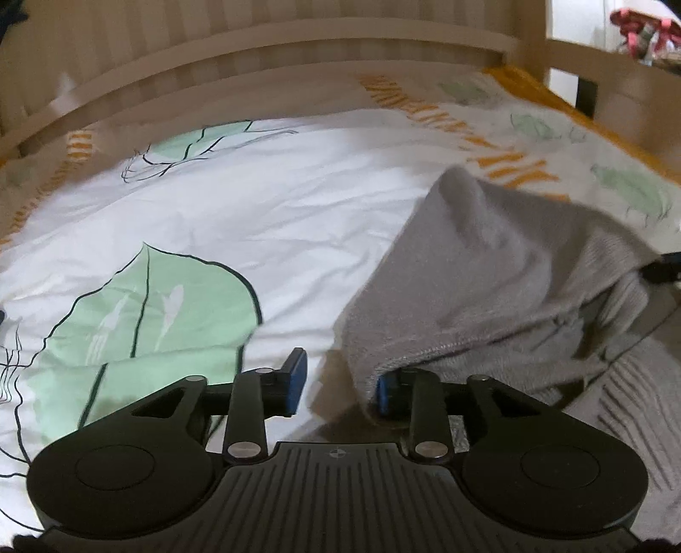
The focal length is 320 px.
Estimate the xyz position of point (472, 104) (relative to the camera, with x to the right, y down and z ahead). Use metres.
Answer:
(0.312, -0.416, 0.598)

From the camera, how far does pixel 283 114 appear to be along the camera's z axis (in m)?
0.55

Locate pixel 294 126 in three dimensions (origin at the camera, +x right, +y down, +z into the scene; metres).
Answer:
(-0.069, -0.258, 0.468)

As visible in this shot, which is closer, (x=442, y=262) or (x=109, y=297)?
(x=442, y=262)

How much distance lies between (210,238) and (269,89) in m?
0.59

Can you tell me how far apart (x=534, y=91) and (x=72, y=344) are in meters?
1.07

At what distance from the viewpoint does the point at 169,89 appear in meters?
0.69

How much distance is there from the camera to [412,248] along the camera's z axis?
0.678 feet

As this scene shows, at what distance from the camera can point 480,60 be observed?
2.592 feet

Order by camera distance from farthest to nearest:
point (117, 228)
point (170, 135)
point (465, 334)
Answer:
point (170, 135)
point (117, 228)
point (465, 334)

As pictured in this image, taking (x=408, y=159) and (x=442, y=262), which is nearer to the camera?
(x=442, y=262)

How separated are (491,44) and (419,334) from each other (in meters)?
1.10

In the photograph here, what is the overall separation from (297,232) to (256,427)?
0.739 feet

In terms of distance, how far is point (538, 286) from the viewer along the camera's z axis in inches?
6.59

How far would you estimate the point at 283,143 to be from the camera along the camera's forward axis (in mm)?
387

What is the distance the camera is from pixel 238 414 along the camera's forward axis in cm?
7.4

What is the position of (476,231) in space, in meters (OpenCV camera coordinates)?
(0.099, -0.038, 0.208)

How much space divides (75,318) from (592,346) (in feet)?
1.33

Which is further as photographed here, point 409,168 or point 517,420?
point 409,168

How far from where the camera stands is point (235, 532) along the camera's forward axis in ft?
0.12

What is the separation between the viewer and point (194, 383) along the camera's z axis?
0.09 m

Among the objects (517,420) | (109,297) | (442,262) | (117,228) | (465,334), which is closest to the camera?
(517,420)

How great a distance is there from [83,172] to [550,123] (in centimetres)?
105.4
